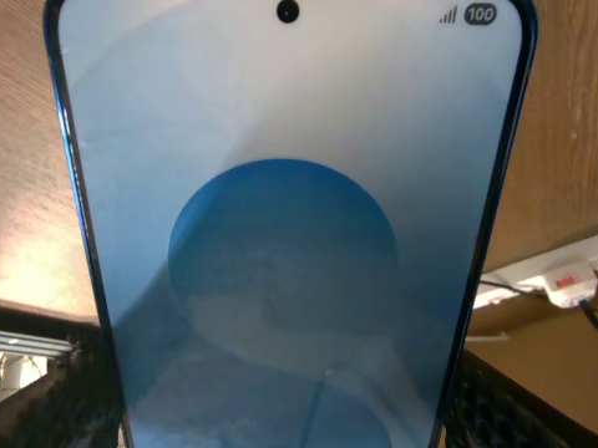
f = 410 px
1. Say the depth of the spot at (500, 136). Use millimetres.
67
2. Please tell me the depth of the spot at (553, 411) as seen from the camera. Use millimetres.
66
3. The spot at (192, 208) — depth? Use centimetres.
7.1
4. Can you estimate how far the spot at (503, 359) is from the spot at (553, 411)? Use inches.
34.2
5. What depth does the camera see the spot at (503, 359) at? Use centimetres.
81.5
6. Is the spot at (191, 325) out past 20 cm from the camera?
no
